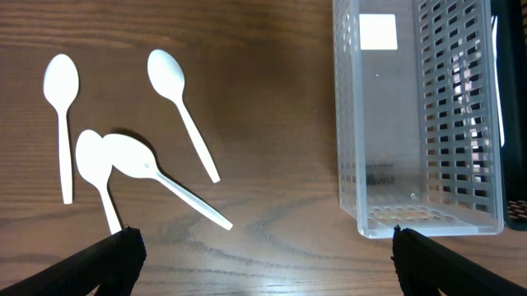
The sideways and vertical offset from the gripper's axis to the white spoon located at column 61, row 76 is 23.0cm left and 1.3cm up.
